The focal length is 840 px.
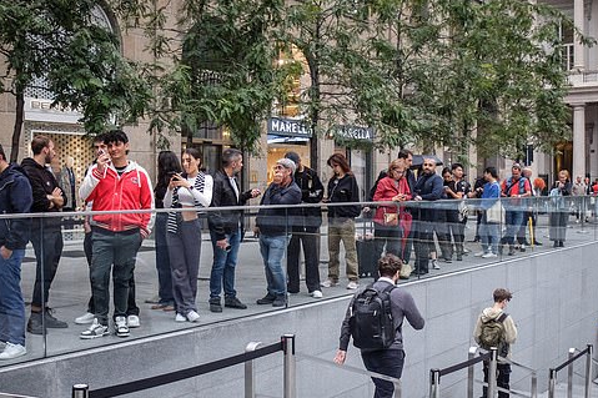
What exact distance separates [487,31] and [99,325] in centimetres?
1619

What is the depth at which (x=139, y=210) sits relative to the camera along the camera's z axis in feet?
26.7

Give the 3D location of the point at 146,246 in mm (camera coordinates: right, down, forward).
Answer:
(-1502, 469, 8376)

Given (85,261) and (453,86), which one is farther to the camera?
(453,86)

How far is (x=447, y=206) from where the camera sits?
47.3 ft

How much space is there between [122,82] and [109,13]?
2.85 meters

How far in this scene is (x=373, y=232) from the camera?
1215 cm

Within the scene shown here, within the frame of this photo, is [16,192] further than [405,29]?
No

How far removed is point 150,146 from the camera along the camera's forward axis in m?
20.6

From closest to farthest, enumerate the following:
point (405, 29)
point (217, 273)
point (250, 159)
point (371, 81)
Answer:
1. point (217, 273)
2. point (371, 81)
3. point (405, 29)
4. point (250, 159)

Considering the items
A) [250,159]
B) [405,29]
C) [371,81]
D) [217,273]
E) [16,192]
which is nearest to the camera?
[16,192]

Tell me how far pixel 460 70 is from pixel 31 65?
12.0 metres

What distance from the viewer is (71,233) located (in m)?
7.44

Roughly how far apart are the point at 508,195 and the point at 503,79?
4322 millimetres

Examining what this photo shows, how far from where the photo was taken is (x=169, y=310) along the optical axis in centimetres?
869

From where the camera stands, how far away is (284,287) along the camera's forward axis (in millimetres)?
10276

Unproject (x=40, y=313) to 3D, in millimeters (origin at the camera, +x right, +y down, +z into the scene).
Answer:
(-2196, 978, 7229)

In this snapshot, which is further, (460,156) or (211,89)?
(460,156)

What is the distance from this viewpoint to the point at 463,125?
21862mm

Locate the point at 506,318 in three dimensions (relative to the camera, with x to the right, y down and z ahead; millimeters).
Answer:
(3050, 1764, 12279)

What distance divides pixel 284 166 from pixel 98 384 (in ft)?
13.4

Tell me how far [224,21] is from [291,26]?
7.14 ft

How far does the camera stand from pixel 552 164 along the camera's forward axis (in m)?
66.9
